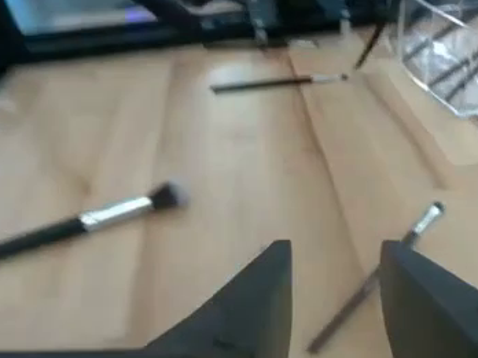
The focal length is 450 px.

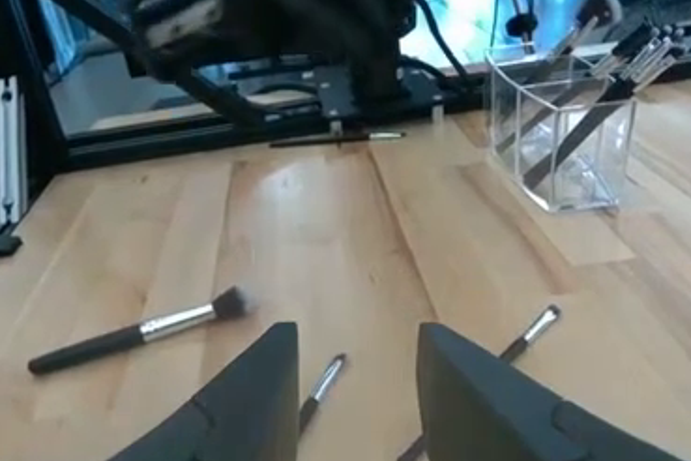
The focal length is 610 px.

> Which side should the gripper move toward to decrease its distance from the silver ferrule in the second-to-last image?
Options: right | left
left
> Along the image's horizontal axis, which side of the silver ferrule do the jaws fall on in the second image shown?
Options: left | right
right
